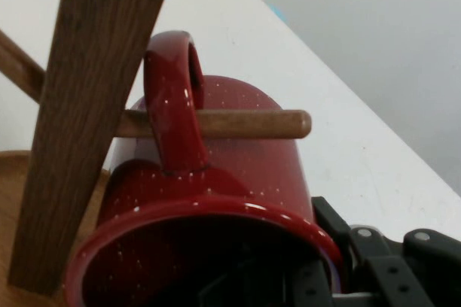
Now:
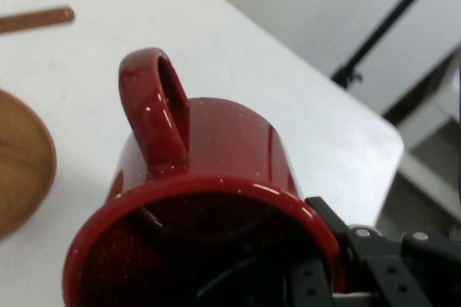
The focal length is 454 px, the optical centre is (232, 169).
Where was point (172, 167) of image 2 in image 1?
moved
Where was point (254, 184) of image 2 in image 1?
moved
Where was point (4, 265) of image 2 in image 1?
out of view
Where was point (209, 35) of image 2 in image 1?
[355, 152]
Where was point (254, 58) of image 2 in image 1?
[404, 187]
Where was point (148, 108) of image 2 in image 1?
moved
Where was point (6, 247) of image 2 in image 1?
out of view
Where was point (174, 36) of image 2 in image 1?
[317, 148]
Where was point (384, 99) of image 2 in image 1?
out of view
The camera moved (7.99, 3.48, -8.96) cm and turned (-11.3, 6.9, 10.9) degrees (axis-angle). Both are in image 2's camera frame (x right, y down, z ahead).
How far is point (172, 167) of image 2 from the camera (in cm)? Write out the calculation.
Same point in image 1: it moved, so can't triangulate
Depth by eye ≈ 13.5 cm
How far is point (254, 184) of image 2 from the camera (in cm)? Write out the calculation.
Same point in image 1: it moved, so can't triangulate
Depth by eye ≈ 13.1 cm
